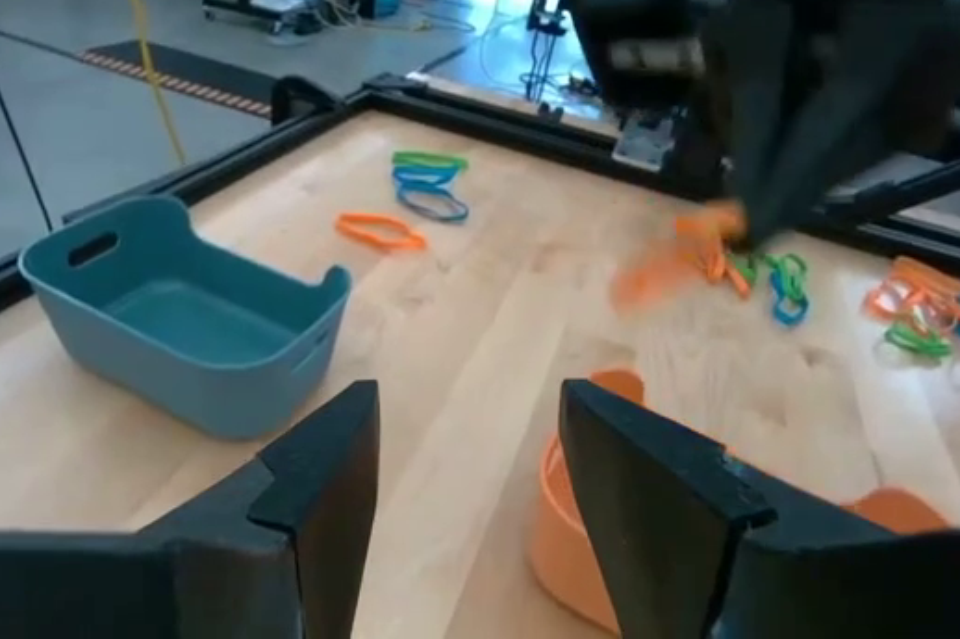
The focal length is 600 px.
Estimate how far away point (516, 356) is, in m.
0.376
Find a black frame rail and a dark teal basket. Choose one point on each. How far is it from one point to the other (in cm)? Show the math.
Black frame rail: pixel (860, 221), depth ≈ 55.7 cm
Dark teal basket: pixel (197, 326), depth ≈ 35.2 cm
Offset in the image plane ≈ 55.3 cm
Depth offset = 55.7 − 35.2 = 20.5 cm
Straight-line distance = √(offset in the image plane² + depth offset²) = √(55.3² + 20.5²) = 59.0 cm
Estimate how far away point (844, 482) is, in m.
0.324
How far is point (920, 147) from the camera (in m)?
0.196
